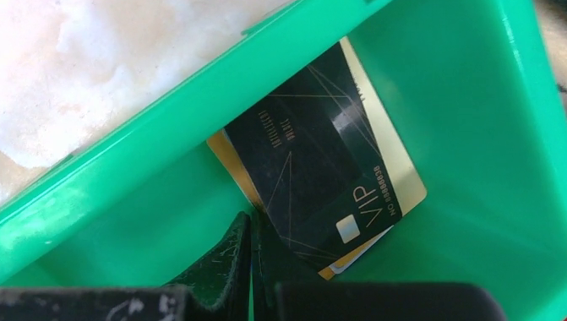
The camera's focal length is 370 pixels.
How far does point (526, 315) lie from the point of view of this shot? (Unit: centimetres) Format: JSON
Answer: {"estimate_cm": 11.1}
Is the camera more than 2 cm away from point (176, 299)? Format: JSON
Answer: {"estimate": true}
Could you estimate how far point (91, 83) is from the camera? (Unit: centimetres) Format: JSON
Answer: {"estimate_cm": 12.7}
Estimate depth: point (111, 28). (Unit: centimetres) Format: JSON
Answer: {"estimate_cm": 12.6}
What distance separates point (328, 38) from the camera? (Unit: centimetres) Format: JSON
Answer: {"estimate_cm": 7.9}
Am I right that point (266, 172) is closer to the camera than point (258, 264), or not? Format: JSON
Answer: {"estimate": false}
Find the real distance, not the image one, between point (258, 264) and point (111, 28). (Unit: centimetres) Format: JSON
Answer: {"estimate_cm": 9.7}
